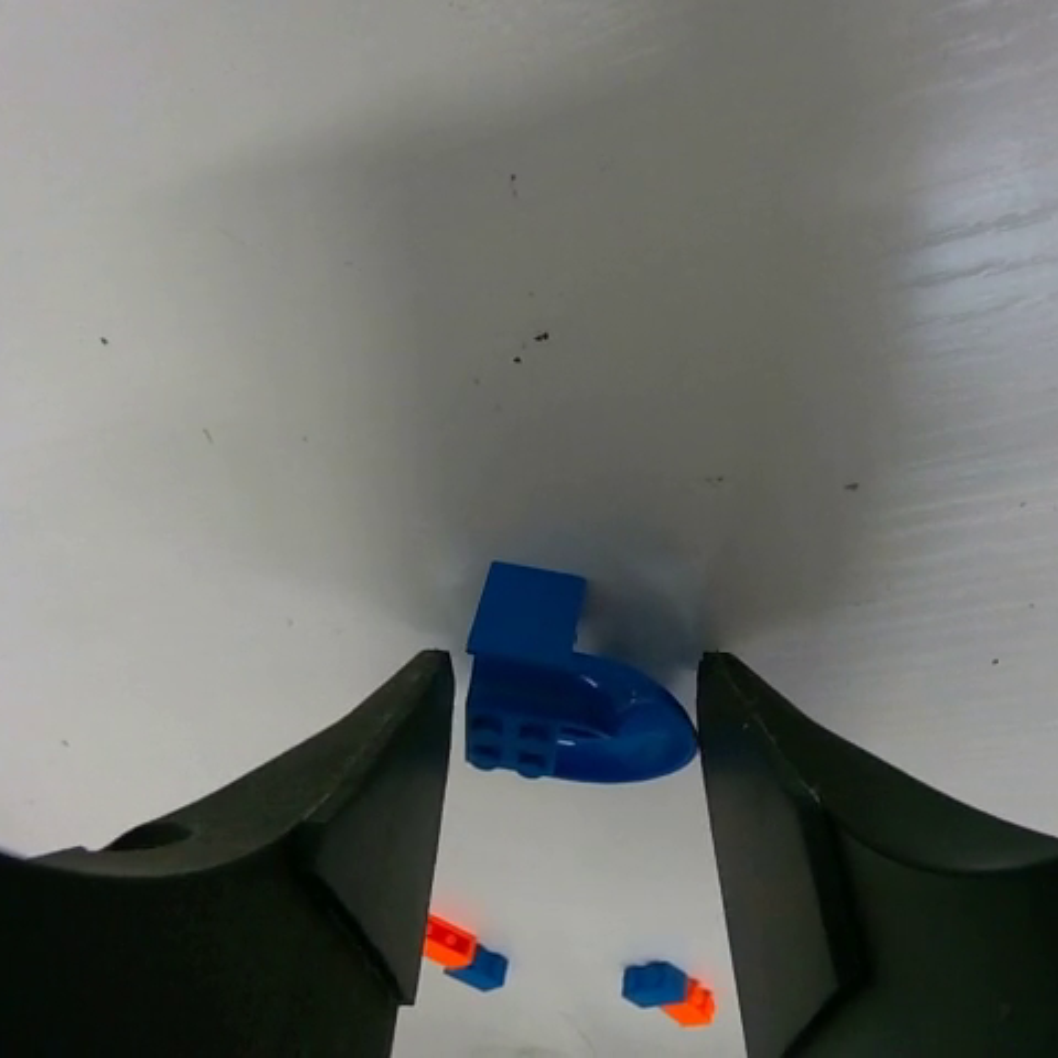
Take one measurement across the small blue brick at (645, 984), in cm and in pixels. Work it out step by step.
True size ≈ 1.9 cm
Opposite edges: (622, 984), (688, 984)
Size in the image = 688 - 622 = 66 px
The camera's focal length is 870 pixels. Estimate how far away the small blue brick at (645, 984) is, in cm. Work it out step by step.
Depth = focal length · true size / size in the image = 870 · 1.9 / 66 = 25.0 cm
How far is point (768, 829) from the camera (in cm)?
9.3
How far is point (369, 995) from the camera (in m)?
0.090
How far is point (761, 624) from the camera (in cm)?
14.5
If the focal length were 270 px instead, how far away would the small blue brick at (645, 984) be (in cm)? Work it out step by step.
Depth = focal length · true size / size in the image = 270 · 1.9 / 66 = 7.8 cm
